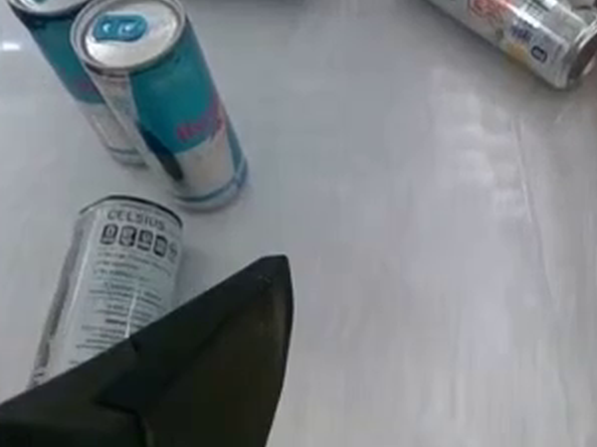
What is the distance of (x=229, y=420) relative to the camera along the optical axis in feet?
0.275

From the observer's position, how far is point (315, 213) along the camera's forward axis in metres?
0.403

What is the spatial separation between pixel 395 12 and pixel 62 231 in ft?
0.891

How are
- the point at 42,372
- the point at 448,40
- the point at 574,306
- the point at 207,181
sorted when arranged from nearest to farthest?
the point at 42,372, the point at 574,306, the point at 207,181, the point at 448,40

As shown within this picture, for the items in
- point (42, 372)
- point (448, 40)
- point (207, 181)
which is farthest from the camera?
point (448, 40)

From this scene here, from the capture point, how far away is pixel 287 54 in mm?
467

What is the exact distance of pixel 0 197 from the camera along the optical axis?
445mm

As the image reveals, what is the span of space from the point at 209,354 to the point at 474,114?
37.6 cm

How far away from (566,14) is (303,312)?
244 millimetres

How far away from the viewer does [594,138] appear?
397 millimetres

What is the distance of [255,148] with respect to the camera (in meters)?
0.434

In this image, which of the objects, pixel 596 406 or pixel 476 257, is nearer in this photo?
pixel 596 406

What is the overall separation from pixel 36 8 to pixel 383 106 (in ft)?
0.694

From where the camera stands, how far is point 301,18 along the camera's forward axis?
48.3 centimetres

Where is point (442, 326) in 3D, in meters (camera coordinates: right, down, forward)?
(0.081, 0.058, 0.357)

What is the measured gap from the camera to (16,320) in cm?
40.2

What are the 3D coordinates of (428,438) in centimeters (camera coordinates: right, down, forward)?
(6.8, 11.0, 33.2)

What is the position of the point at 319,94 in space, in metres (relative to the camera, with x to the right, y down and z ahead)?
(0.016, -0.089, 0.447)

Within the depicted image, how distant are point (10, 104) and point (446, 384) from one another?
0.351 meters

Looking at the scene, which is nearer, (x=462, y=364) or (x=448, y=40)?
(x=462, y=364)

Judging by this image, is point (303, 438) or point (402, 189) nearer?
point (303, 438)

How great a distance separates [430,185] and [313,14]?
0.172 metres

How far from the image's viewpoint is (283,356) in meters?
0.103
